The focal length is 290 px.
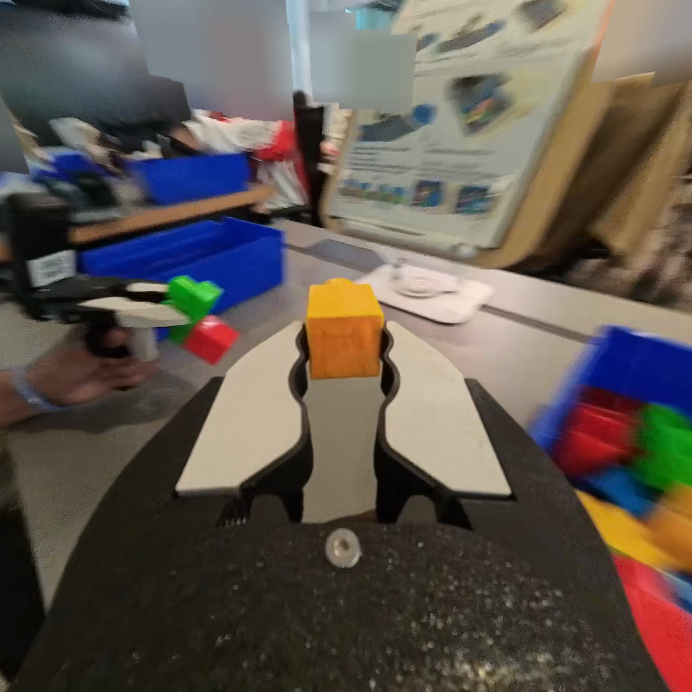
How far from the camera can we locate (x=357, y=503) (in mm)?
256

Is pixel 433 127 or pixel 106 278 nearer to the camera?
pixel 106 278

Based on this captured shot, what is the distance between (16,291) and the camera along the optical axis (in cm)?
28.0

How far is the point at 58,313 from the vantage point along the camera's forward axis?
25.9 centimetres

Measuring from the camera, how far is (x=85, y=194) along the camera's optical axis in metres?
0.78

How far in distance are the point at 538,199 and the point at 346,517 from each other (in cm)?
39.1

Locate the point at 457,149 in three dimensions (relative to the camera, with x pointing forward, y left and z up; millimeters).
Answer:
(380, -144, 255)

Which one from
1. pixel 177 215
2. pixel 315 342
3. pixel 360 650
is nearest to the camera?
pixel 360 650

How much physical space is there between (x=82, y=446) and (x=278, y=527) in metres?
0.38

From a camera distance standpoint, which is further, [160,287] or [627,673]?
[160,287]

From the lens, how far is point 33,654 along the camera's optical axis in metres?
0.04

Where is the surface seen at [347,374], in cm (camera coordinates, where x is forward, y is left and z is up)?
(12.8, 0.0, -1.3)

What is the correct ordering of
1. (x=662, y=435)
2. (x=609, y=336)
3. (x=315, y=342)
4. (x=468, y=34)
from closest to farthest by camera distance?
(x=315, y=342) < (x=662, y=435) < (x=609, y=336) < (x=468, y=34)

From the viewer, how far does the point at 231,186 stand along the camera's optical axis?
0.90m

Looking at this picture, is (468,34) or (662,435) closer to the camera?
(662,435)

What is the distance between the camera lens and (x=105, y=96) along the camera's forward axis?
9.252 ft

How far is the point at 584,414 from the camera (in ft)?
0.82

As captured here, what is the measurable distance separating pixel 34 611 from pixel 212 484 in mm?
469

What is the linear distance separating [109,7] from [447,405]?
14.456ft

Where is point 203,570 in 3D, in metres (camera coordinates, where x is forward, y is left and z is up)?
(0.046, 0.023, -0.036)

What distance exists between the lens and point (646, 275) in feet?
6.58

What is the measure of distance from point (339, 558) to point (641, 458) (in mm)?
301

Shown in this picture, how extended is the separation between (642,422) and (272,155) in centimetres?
145.9
